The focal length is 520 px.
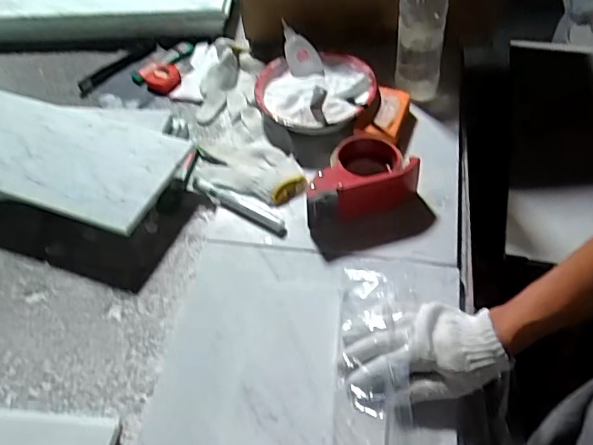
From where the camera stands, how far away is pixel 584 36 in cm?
149.4

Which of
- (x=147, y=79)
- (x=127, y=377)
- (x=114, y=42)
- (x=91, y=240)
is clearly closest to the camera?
(x=127, y=377)

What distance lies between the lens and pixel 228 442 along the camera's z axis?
49.8 cm

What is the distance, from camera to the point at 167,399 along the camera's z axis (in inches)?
21.43

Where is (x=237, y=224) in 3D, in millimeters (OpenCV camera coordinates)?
(-72, 3, 658)

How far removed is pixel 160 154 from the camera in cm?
68.3

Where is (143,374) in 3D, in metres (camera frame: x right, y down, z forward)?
(-0.162, 0.163, 0.567)

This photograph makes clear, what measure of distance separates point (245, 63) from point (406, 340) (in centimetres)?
54.1

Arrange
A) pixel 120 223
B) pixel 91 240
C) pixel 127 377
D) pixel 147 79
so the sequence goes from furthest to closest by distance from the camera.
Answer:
pixel 147 79 → pixel 91 240 → pixel 120 223 → pixel 127 377

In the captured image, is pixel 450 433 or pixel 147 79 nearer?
pixel 450 433

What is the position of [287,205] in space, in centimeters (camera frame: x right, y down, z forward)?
(-1.1, -2.2, 66.6)

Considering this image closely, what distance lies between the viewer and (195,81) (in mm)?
866

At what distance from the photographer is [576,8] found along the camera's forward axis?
1572 mm

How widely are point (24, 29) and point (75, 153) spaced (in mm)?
441

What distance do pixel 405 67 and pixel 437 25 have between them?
8.3 cm

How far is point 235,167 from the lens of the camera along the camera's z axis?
713mm

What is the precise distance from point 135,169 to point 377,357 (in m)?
0.39

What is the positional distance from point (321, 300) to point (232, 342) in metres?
0.11

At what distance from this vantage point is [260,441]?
0.49 m

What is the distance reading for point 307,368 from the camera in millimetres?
533

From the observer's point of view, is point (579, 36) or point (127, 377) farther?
point (579, 36)

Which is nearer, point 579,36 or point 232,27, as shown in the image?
point 232,27

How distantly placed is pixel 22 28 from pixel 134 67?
25.2 centimetres
